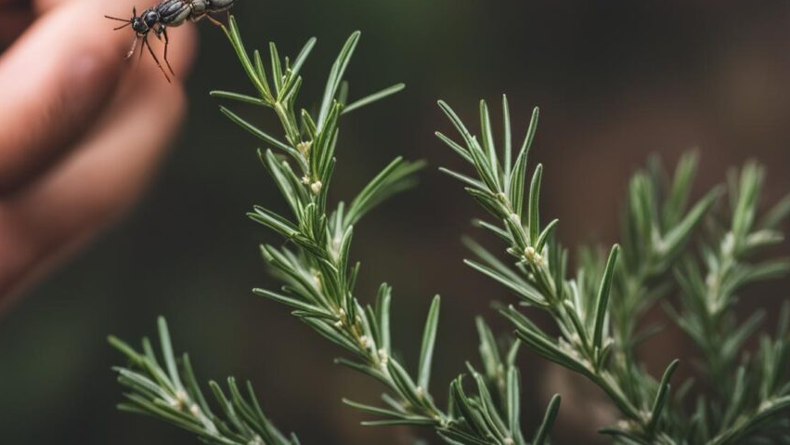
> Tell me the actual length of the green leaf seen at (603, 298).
I make the green leaf seen at (603, 298) about 0.017 m.
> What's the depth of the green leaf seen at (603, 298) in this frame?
About 0.157 m.
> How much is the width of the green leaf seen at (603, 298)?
0.002 m wide.
